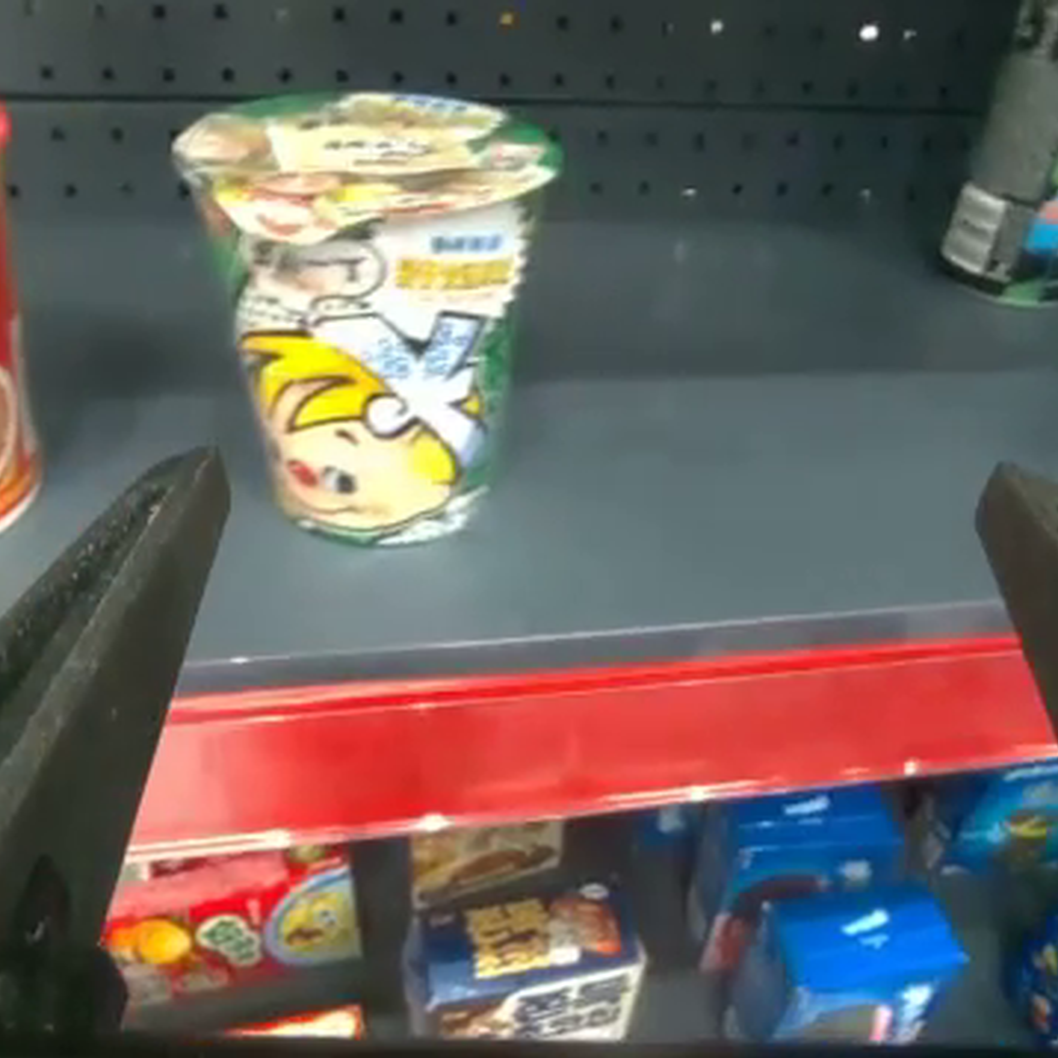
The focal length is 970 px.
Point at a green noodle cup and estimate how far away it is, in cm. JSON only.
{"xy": [364, 190], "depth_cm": 20.9}
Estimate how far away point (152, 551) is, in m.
0.103
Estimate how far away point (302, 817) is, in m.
0.248
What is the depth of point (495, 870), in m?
0.639
